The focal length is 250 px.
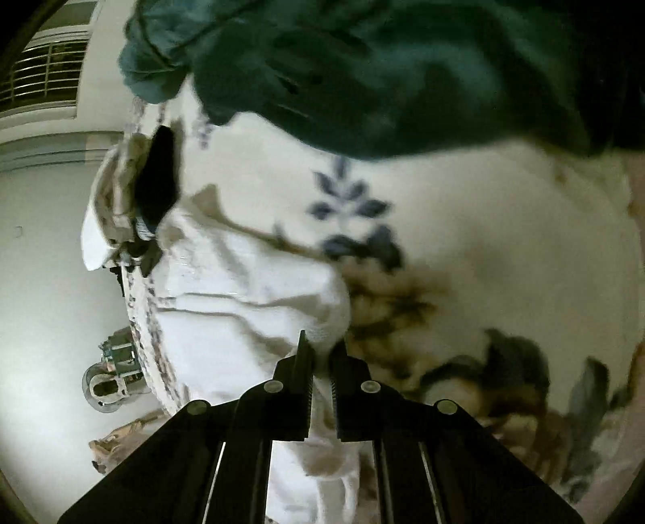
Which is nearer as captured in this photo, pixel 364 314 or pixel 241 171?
pixel 364 314

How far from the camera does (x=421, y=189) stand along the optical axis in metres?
0.112

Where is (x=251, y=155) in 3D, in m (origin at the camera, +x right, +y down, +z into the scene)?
(-0.061, -0.100, 0.190)

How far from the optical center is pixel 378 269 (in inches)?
5.29

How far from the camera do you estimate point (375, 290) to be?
137 mm

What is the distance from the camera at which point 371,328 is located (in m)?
0.142

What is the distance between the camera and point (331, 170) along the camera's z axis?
145 mm

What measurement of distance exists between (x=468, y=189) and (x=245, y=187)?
6.70 inches

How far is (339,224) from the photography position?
0.146 meters

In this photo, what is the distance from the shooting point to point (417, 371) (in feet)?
0.411

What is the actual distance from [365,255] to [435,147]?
0.233 feet

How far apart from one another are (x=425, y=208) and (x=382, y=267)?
0.039 metres

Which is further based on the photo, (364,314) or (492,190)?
(364,314)

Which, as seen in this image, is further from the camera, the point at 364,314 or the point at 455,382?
the point at 364,314

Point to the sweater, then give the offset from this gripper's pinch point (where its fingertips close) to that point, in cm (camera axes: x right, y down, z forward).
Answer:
(242, 290), offset (-6.3, -2.3, 5.4)

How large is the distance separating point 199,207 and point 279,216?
135 millimetres

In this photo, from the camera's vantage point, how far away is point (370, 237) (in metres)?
0.135

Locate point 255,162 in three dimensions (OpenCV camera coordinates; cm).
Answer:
(-5.6, -9.2, 18.8)

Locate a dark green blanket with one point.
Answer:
(395, 72)
